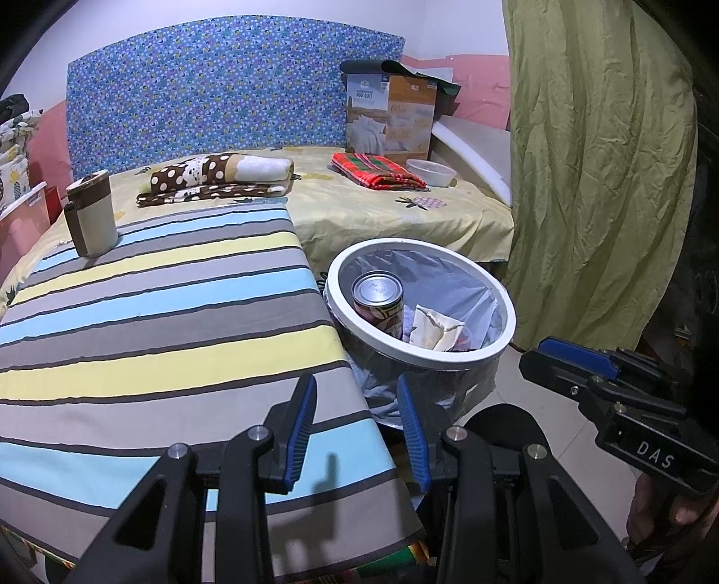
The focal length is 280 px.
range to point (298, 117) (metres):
1.218
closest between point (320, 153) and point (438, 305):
point (438, 305)
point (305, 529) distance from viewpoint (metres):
0.129
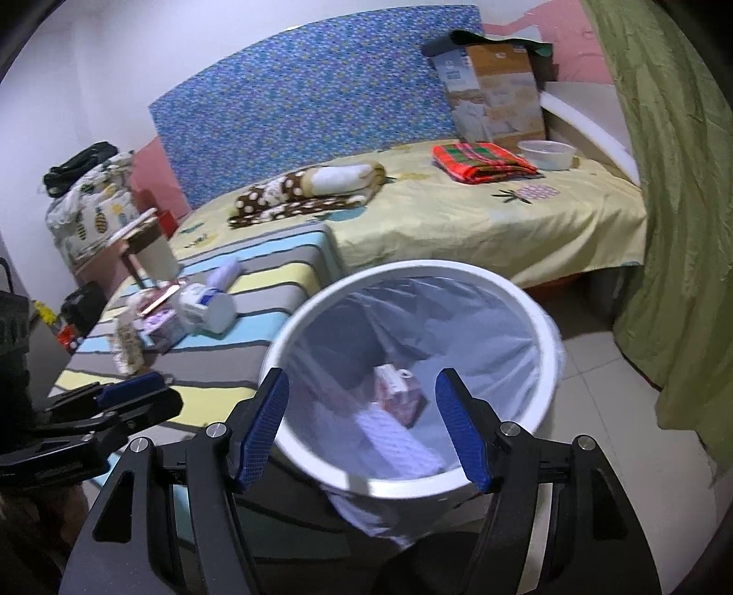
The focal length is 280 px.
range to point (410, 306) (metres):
0.328
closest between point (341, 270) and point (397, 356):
point (397, 356)
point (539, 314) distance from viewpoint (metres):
0.199
